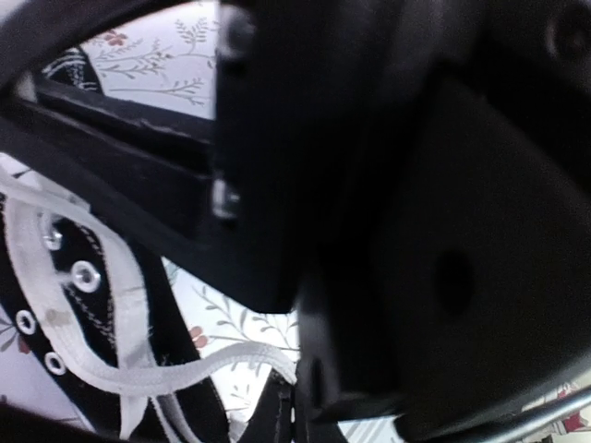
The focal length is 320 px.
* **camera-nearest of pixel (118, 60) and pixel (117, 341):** pixel (117, 341)
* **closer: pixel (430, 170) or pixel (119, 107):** pixel (430, 170)
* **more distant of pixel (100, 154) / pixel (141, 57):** pixel (141, 57)
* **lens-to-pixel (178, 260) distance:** 0.048 m
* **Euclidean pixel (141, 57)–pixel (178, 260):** 0.173 m
